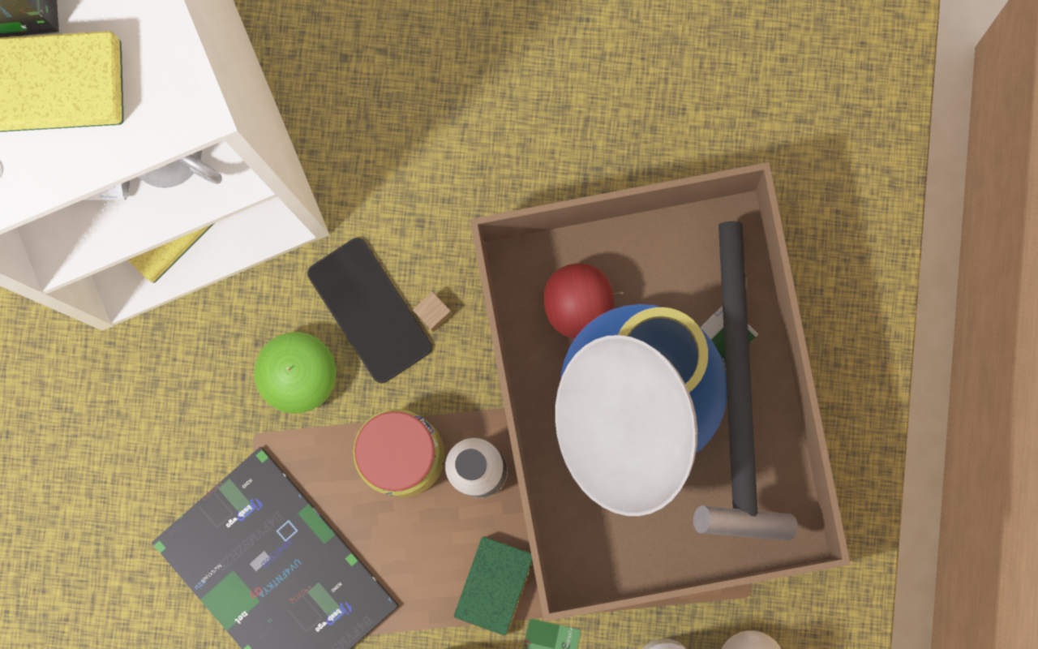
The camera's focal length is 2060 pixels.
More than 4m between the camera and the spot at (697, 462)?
no
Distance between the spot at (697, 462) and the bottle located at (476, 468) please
0.27m
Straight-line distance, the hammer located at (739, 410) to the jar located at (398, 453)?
0.34m
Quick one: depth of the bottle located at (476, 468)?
1.97m
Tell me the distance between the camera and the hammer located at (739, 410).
2.05m
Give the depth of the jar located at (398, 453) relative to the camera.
2.04m
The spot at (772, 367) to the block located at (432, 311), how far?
0.35m
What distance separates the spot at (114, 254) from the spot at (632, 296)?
0.55m
